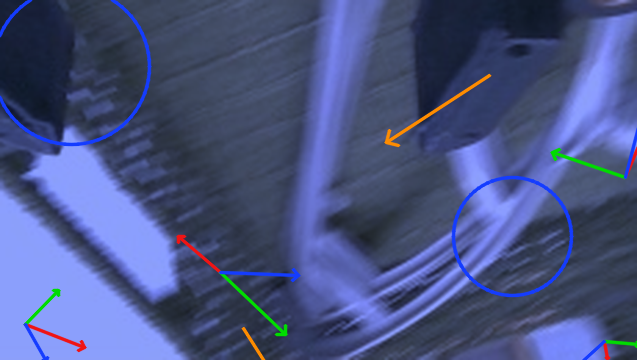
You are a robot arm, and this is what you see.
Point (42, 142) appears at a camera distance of 9.4 cm.
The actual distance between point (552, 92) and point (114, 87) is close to 20.7 cm.
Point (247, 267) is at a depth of 32.9 cm.
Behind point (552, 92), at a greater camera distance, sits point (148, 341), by 13.4 cm.
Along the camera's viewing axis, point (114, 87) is 25.1 cm out.
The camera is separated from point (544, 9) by 7.0 cm.
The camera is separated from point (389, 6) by 26.1 cm.
